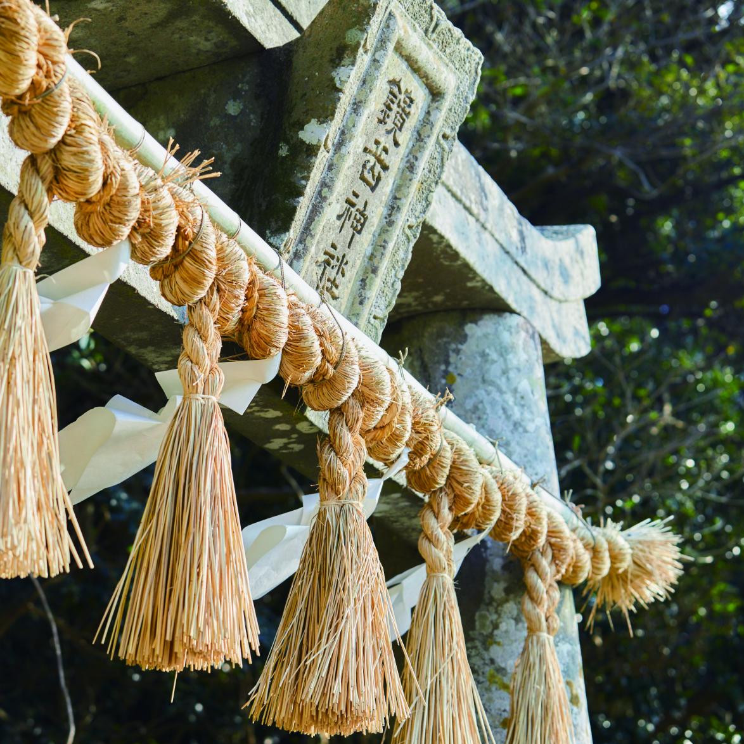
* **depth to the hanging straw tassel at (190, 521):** 213 centimetres
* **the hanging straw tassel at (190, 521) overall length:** 50 centimetres
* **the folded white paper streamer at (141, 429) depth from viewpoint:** 235 centimetres
